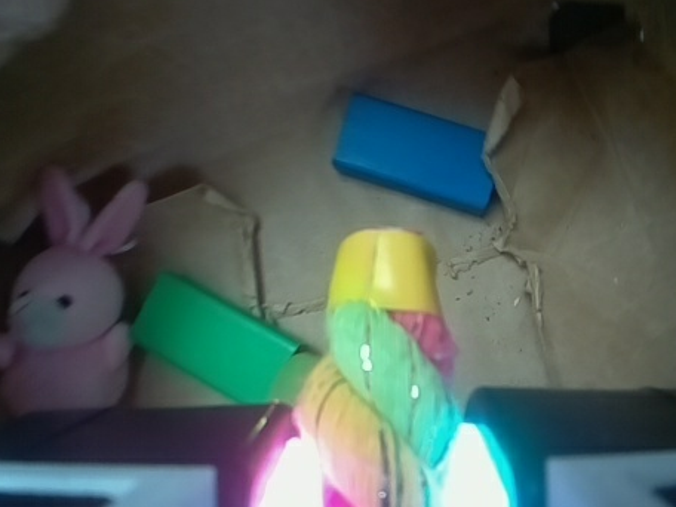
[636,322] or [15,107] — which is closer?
[15,107]

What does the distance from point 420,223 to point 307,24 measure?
8.7cm

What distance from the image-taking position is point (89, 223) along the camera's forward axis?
0.184 meters

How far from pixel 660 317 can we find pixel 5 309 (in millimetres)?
250

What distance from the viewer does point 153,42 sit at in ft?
0.522

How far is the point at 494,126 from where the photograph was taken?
0.178 meters

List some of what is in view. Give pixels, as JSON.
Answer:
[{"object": "multicolored rope", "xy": [377, 390]}]

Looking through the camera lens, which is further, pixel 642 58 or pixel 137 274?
pixel 137 274

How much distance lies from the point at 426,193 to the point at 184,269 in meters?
0.101

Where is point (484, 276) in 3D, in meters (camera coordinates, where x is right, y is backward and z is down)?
(0.060, -0.198, 0.009)

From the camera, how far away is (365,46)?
0.192 metres

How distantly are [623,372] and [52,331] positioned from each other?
0.690ft

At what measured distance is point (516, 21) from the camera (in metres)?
0.194

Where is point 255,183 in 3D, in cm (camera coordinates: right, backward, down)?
(-3.5, -20.7, -3.0)

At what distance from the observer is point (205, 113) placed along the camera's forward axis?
0.638 feet

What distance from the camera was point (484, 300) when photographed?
0.646ft

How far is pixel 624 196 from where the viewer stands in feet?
0.626
